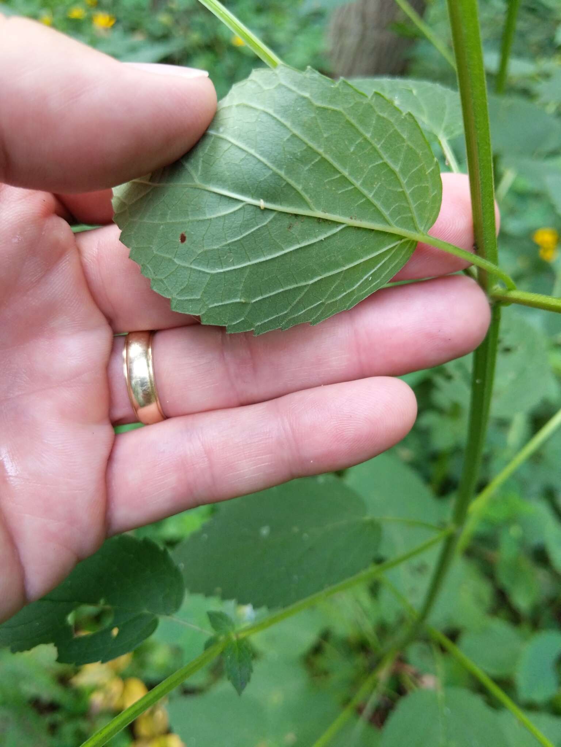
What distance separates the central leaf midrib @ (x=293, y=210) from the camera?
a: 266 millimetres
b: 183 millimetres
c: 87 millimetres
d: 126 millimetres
d: 126 millimetres
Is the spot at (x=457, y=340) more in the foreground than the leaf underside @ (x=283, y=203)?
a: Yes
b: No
b: No
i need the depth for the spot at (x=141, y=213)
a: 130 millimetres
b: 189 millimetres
a: 130 millimetres
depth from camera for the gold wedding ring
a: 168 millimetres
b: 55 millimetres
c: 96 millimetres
a: 168 millimetres
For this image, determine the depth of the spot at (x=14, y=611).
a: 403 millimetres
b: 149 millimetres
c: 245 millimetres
b: 149 millimetres
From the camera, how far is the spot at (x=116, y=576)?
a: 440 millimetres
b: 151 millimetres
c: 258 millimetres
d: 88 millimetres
b: 151 millimetres
